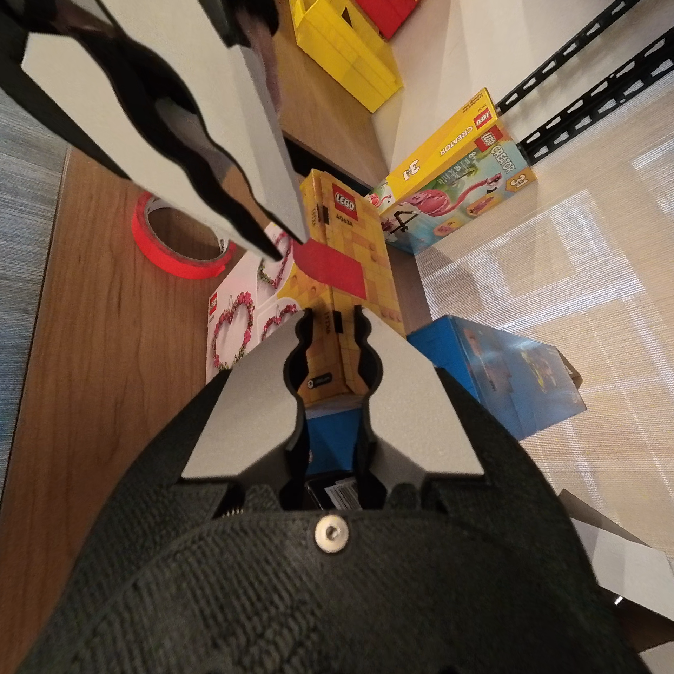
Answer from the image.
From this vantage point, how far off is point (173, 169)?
10.7 centimetres

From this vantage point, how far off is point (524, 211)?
51.8 centimetres

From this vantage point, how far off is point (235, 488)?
6.2 centimetres

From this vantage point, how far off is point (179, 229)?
30.8 centimetres

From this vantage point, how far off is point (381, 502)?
20.2 centimetres

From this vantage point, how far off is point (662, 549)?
39.3 centimetres

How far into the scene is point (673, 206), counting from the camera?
38.4 centimetres

